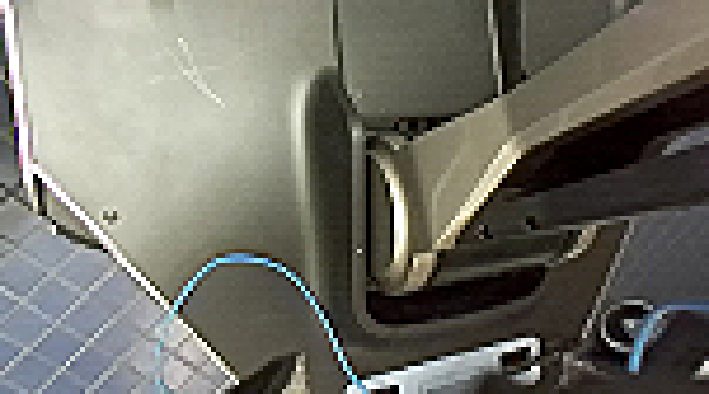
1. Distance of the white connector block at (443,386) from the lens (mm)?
About 404 mm
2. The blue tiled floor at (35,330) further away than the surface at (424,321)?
Yes
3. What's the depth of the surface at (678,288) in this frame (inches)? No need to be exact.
About 41 in
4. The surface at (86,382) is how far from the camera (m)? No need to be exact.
About 0.59 m
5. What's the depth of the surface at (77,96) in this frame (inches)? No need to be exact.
About 11 in
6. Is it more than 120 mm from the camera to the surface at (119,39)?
Yes
